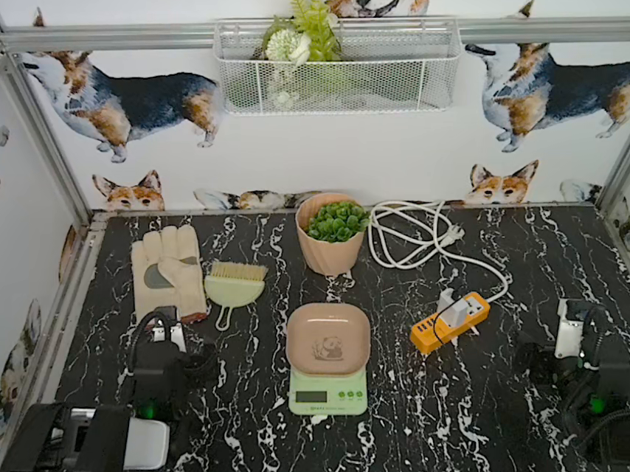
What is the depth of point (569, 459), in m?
0.88
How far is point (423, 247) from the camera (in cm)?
116.9
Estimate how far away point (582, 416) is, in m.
0.74
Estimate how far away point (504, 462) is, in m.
0.88
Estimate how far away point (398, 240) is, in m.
1.16
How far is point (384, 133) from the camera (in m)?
1.14
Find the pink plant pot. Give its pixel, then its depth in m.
(336, 259), 1.080 m
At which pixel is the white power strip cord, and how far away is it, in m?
(401, 233), 1.150 m
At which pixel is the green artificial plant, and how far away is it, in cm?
(333, 223), 102.7 cm
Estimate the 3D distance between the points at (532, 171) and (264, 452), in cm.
82.5
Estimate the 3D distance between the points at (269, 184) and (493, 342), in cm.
58.5
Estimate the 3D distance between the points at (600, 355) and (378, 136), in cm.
62.2
